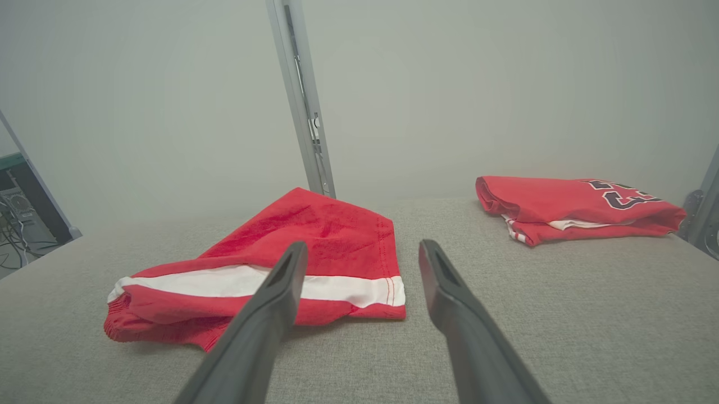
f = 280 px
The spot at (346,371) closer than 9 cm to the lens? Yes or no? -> no
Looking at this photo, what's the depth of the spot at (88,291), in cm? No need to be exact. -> 35 cm
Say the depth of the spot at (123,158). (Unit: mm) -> 832 mm
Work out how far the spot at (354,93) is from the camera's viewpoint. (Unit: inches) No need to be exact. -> 27 in
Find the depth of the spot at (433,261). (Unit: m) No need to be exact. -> 0.09 m
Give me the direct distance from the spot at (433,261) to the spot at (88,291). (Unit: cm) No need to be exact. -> 46 cm
